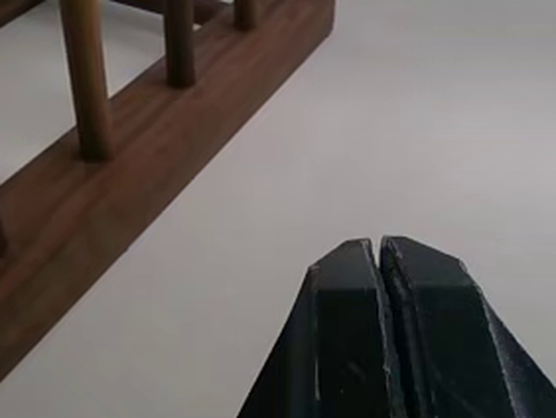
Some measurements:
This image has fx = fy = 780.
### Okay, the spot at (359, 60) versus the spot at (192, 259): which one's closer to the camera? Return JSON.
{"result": "spot at (192, 259)"}

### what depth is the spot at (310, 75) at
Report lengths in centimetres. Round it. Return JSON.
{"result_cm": 25}

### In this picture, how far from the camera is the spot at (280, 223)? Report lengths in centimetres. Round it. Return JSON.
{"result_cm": 20}

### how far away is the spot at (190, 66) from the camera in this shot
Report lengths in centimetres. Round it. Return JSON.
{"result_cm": 21}

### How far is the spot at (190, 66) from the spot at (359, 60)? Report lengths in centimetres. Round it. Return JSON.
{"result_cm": 7}

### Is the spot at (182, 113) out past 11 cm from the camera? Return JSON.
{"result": true}

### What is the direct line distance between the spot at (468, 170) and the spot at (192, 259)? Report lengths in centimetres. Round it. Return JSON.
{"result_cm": 8}

